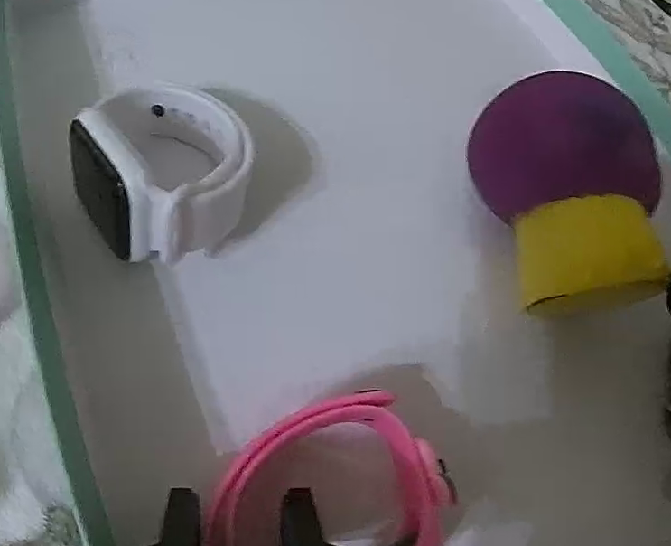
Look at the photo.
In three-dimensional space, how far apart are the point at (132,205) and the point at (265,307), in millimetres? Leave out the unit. 46
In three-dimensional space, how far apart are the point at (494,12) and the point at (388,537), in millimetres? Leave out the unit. 235
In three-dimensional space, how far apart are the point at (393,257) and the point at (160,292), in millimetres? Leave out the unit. 68
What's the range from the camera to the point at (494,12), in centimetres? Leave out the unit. 24.4
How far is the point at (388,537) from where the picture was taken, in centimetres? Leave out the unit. 12.8
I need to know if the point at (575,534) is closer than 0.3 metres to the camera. Yes.
